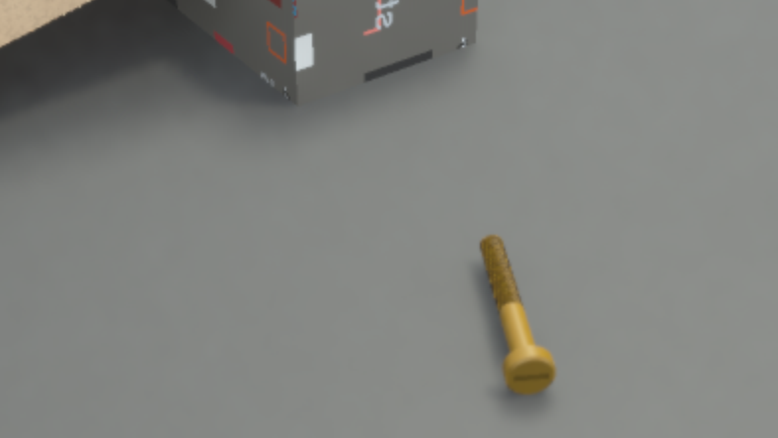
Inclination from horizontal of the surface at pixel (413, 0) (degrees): 90
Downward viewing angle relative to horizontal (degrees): 37
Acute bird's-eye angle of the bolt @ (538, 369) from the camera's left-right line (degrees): 83
